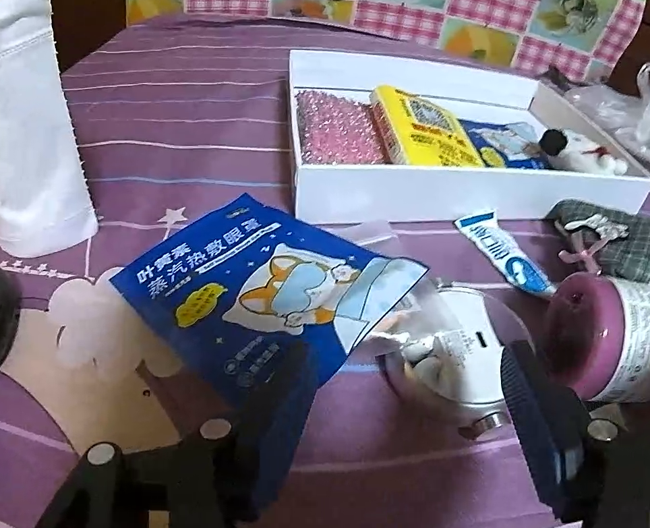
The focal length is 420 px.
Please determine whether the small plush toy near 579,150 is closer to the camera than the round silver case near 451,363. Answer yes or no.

no

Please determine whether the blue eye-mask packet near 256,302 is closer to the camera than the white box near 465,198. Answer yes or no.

yes

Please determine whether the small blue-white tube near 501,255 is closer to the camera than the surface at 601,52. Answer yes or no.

yes

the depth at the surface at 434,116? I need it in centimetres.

27.0 cm

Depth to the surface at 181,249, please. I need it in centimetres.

20.6 cm

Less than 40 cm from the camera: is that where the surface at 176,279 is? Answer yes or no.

yes

